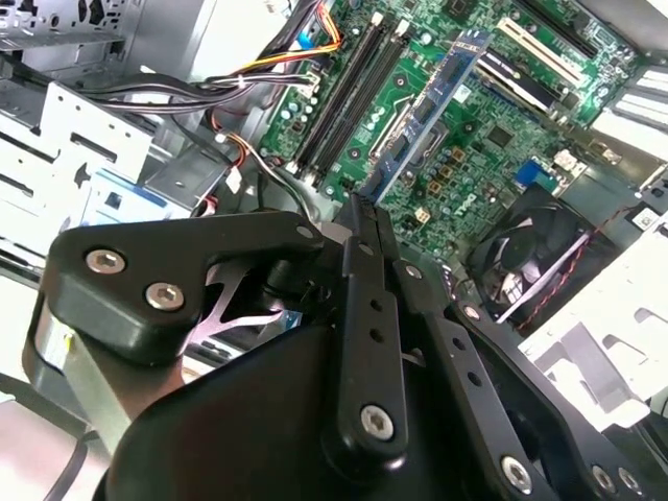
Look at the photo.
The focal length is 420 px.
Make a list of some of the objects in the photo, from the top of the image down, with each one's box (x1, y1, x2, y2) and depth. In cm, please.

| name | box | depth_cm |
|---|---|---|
| green motherboard | [261, 0, 642, 260] | 40.2 |
| multicolored wire bundle | [241, 3, 342, 71] | 29.8 |
| black cooling fan | [467, 185, 619, 335] | 30.3 |

